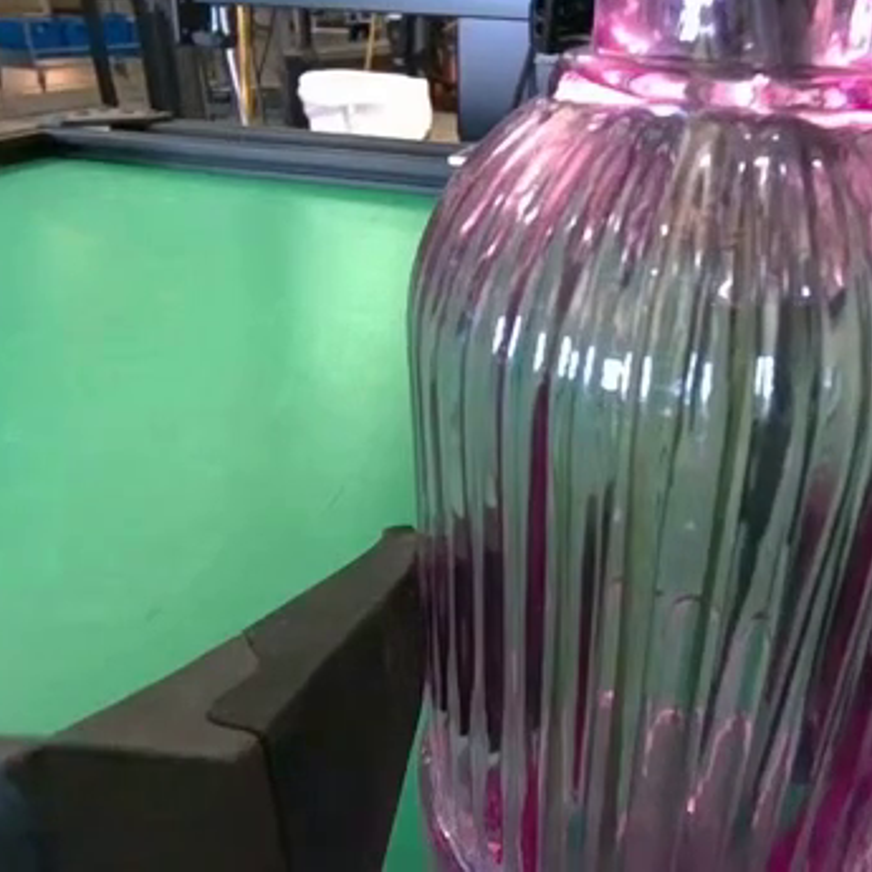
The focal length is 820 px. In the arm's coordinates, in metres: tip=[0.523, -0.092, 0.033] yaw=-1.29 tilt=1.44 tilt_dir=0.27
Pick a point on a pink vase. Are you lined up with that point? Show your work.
Pink vase: pixel (711, 443)
Going straight down, the gripper lands at: (598, 794)
Error right in the image ≈ 0.001 m
Error up in the image ≈ -0.029 m (measured in the arm's xy plane; from this camera angle, the point appears above the landing spot)
Image right, in the arm's axes = (cos(yaw), sin(yaw)) = (cos(-1.29), sin(-1.29)) = (0.277, -0.961)
Image up, in the arm's axes = (-sin(yaw), cos(yaw)) = (0.961, 0.277)
Move = error right * image right + error up * image up = 0.001 * (0.277, -0.961) + (-0.029) * (0.961, 0.277) = (-0.028, -0.009) m
New position = tip + move = (0.523, -0.092) + (-0.028, -0.009) = (0.495, -0.101) m
Length of the move = sqrt((-0.028)^2 + (-0.009)^2) = 0.029 m
Lined up (within 0.02 m)? 0.029 >= 0.02, so no
